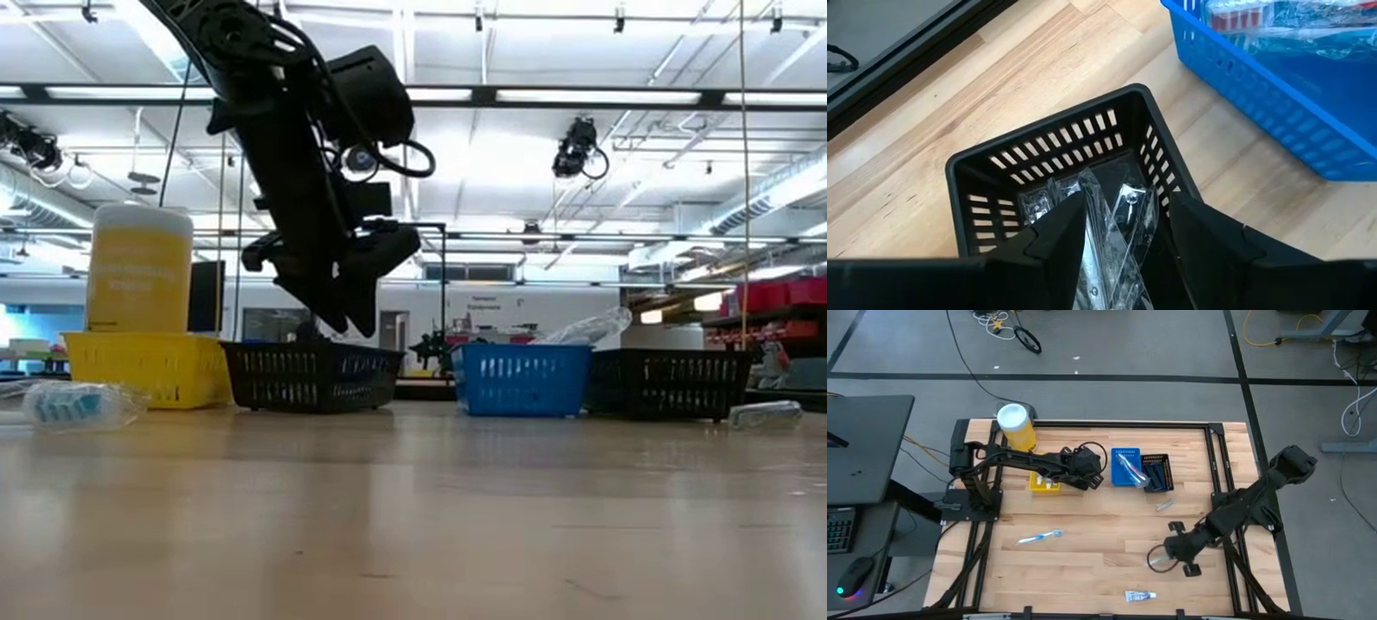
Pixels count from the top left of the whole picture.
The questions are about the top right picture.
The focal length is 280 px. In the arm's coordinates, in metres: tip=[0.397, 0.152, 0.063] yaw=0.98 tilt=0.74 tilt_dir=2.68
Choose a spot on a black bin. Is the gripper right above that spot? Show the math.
Black bin: at (1059, 164)
Going straight down, the gripper lands at: (1133, 226)
Gap right in the image ≈ -0.047 m
Gap up in the image ≈ 0.041 m
Image right, in the arm's axes = (cos(yaw), sin(yaw)) = (cos(0.98), sin(0.98)) = (0.557, 0.830)
Image up, in the arm's axes = (-sin(yaw), cos(yaw)) = (-0.830, 0.557)
Move = gap right × image right + gap up × image up = -0.047 × (0.557, 0.830) + 0.041 × (-0.830, 0.557) = (-0.060, -0.016) m
Goal = tip + move = (0.397, 0.152) + (-0.060, -0.016) = (0.337, 0.136) m
Distance to move = √((-0.060)² + (-0.016)²) = 0.062 m
Lined up (within 0.02 m)? 0.062 ≥ 0.02, so no
